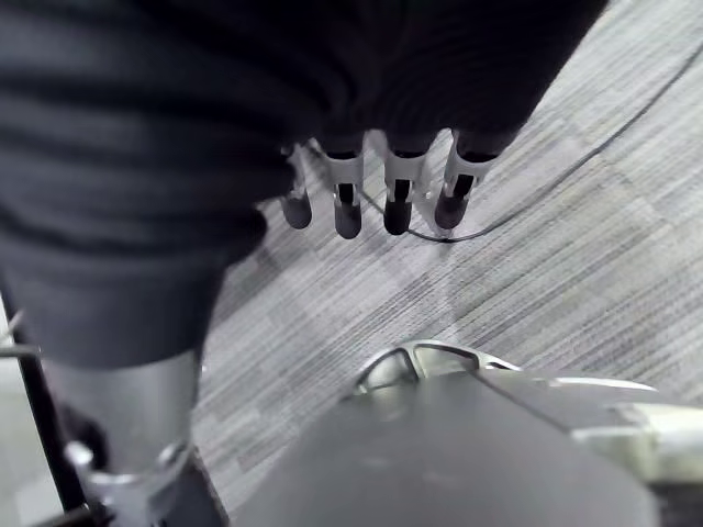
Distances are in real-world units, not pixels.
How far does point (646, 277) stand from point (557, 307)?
131mm

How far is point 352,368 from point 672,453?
48.9 cm

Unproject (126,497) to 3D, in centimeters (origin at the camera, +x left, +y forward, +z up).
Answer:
(6.7, 10.2, -6.9)

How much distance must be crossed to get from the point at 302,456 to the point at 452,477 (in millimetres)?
79

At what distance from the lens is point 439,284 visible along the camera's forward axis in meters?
0.584

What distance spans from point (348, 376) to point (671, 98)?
70.0cm

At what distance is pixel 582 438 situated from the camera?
121 millimetres

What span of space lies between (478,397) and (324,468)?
75 millimetres

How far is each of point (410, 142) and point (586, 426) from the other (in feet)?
0.423

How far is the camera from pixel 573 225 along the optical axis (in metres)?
0.535

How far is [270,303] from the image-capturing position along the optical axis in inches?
26.10

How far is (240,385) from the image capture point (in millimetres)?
661

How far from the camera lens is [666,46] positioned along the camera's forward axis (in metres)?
0.525

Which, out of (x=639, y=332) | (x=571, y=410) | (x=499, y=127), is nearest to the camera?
(x=499, y=127)

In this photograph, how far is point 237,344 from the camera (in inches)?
26.43

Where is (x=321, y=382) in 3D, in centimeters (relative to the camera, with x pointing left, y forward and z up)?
(4.0, 61.9, -19.8)

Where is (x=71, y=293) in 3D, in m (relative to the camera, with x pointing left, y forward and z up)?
(0.047, 0.057, -0.003)

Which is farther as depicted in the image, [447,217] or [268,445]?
[268,445]

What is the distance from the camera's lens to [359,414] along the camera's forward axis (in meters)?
0.165

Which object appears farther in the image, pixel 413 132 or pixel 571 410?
pixel 571 410

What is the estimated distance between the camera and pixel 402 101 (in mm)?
76

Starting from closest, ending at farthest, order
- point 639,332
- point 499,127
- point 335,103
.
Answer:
point 335,103 < point 499,127 < point 639,332

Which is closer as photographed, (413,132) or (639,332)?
(413,132)
